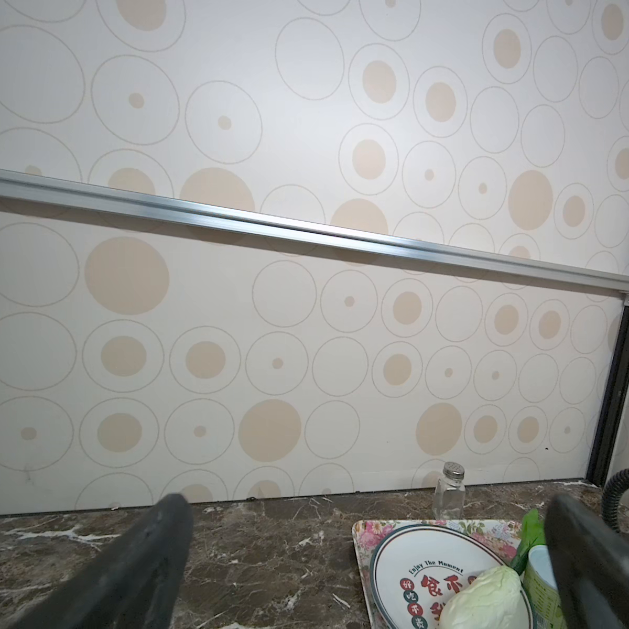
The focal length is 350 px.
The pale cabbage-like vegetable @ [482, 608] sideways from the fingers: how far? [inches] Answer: Something like 5.0 in to the right.
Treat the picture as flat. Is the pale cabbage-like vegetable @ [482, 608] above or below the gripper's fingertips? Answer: The pale cabbage-like vegetable @ [482, 608] appears below the gripper's fingertips in the picture.
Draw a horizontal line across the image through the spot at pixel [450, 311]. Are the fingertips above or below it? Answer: The fingertips appear below the spot at pixel [450, 311] in the image.
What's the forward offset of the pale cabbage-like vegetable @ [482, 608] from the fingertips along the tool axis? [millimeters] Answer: Around 142 mm to go.
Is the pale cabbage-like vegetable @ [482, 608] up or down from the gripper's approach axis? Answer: You'd move down.
